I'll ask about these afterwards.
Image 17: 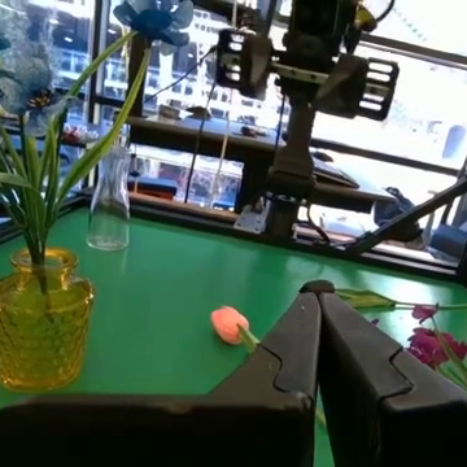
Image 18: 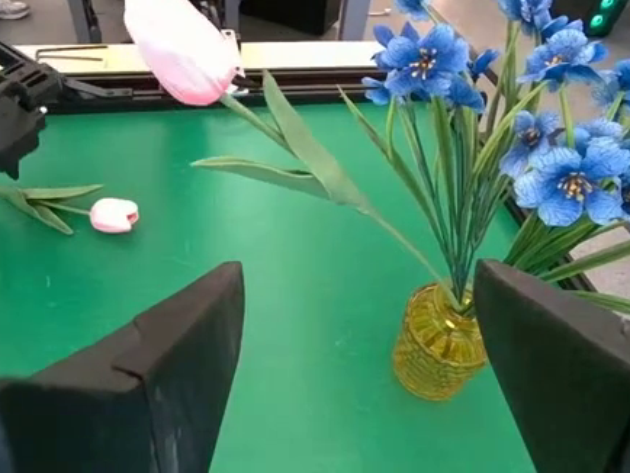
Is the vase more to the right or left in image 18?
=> right
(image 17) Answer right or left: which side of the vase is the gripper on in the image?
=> right
